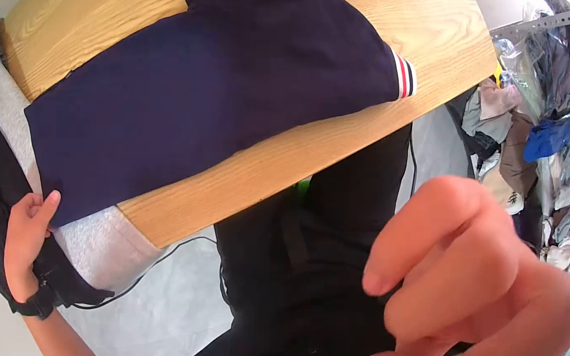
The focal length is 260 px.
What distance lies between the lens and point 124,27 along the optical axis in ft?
0.810

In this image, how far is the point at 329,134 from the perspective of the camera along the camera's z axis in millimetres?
301

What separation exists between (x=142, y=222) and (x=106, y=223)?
2.27 inches

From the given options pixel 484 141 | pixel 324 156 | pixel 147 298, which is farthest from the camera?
pixel 147 298

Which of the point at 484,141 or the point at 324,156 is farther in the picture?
the point at 484,141

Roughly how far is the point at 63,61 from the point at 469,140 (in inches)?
55.14

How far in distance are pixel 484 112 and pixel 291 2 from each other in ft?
3.523

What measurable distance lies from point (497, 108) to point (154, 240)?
1301 millimetres

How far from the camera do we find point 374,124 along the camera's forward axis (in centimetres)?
30.3

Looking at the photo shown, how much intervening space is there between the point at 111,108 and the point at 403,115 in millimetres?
377

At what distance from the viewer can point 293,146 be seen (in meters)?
0.299

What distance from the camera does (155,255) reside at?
1.008ft

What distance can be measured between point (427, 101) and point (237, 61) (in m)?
0.254

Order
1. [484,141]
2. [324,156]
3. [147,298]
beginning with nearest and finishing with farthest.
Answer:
[324,156] < [484,141] < [147,298]

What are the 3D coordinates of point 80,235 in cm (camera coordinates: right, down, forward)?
(-29.6, 8.9, 28.0)

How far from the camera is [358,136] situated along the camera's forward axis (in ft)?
1.001

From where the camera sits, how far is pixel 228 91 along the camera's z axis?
0.867 ft

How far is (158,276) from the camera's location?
44.03 inches

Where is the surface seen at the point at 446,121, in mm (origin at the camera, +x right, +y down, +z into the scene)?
(815, -273, 1077)

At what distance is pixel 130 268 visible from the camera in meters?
0.304

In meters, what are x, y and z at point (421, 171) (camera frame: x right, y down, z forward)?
(0.637, -0.025, 1.074)

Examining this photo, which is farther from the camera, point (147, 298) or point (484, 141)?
point (147, 298)
